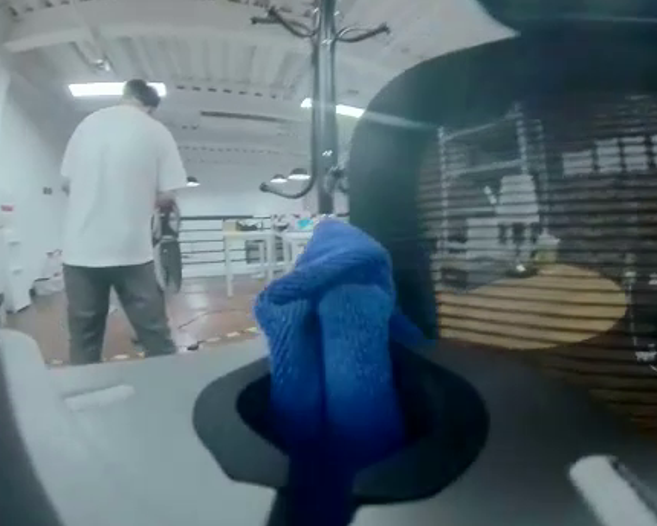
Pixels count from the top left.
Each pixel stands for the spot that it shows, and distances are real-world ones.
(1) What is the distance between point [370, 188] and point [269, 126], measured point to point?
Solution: 446 centimeters
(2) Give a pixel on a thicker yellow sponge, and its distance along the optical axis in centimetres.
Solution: I'd need a view that shows the thicker yellow sponge, and this one doesn't.
